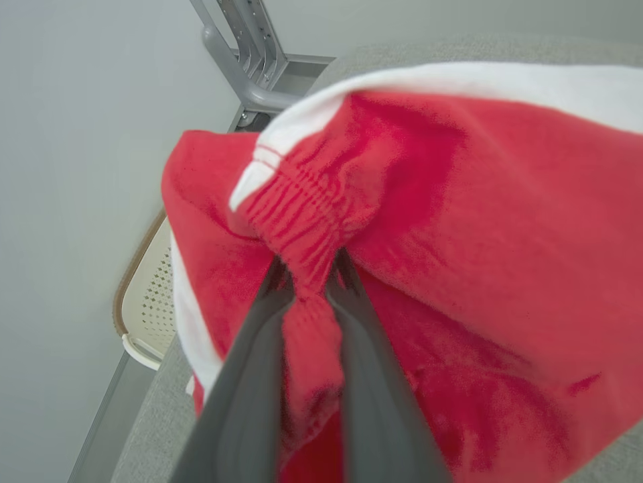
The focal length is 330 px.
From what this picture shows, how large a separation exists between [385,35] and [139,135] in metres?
0.47

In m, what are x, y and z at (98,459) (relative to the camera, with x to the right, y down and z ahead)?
(-0.375, 0.370, 0.524)

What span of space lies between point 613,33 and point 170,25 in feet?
2.17

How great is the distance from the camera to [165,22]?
1.585ft

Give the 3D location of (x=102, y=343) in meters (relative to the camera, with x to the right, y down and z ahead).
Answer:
(-0.355, 0.165, 0.508)

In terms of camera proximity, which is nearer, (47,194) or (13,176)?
(13,176)

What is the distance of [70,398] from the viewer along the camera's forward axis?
18.81 inches

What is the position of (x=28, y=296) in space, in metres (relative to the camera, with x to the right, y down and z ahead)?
(-0.377, 0.072, 0.391)

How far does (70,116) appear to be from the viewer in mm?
389

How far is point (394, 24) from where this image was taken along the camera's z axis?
1.901ft

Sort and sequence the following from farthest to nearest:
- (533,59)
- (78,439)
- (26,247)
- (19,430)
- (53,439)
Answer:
(78,439)
(53,439)
(19,430)
(26,247)
(533,59)

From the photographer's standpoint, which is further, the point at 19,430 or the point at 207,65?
the point at 207,65

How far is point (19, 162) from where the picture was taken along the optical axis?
1.148 ft

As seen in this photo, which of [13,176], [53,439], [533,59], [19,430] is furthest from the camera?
[53,439]

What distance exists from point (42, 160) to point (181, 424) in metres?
0.37

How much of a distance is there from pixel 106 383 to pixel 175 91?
51.2 cm

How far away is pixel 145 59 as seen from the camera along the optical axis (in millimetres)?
465

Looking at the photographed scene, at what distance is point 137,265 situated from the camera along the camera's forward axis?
527mm

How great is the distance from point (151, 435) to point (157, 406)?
1.8 centimetres

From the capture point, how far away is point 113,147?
454 millimetres

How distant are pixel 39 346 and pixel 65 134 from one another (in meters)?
0.29

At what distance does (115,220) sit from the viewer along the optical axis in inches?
19.05

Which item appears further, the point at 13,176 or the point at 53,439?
the point at 53,439
